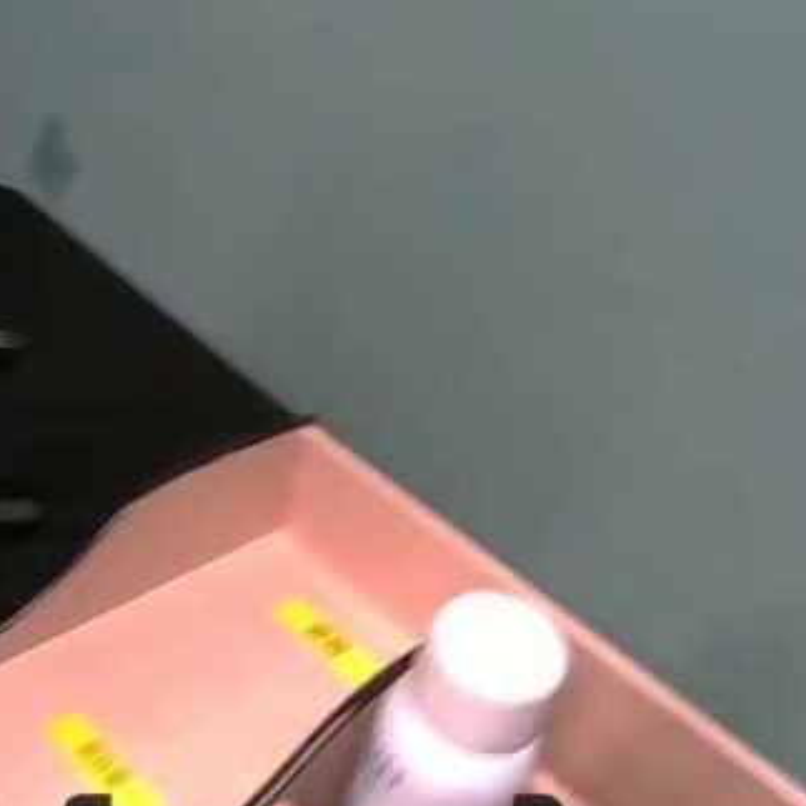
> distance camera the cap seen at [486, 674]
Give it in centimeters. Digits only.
23.6
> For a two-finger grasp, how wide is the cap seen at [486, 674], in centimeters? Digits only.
3.1
